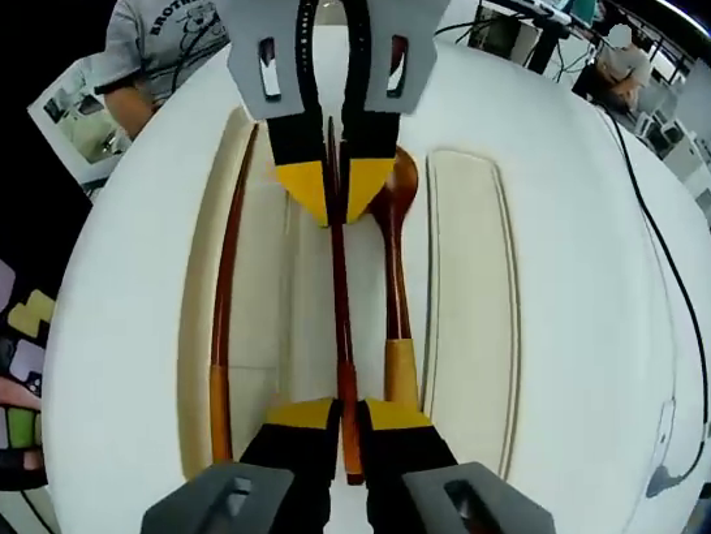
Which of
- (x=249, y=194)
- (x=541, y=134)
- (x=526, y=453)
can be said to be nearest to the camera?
(x=526, y=453)

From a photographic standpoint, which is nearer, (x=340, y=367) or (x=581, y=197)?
(x=340, y=367)

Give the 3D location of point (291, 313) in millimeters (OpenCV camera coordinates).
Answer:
(-32, 23, 134)

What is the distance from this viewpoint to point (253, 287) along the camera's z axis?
13.8 centimetres

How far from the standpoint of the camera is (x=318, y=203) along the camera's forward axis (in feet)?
0.430

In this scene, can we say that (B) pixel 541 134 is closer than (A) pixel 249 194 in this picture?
No

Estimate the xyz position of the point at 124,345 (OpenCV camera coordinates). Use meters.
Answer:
(-0.144, 0.048, 0.121)

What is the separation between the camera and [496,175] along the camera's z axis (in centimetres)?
17.4

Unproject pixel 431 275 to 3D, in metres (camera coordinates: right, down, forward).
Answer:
(0.041, 0.004, 0.144)

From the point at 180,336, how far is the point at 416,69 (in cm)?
16.0

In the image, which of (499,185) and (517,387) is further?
(499,185)

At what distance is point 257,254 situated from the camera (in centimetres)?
14.6

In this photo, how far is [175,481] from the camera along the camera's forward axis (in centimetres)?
9.3

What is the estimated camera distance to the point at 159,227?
15.2cm

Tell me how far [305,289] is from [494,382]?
112 millimetres

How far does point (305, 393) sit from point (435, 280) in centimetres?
8.9

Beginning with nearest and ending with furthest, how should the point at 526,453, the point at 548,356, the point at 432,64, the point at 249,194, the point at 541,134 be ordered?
the point at 432,64 → the point at 526,453 → the point at 548,356 → the point at 249,194 → the point at 541,134

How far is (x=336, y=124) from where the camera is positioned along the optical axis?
18.7cm

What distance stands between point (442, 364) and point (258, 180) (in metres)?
0.155

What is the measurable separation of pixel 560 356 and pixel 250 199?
0.710 ft

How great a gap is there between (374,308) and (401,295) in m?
0.015

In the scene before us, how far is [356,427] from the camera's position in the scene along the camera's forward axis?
10.9 centimetres

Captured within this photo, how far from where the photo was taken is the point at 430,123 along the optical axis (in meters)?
0.193
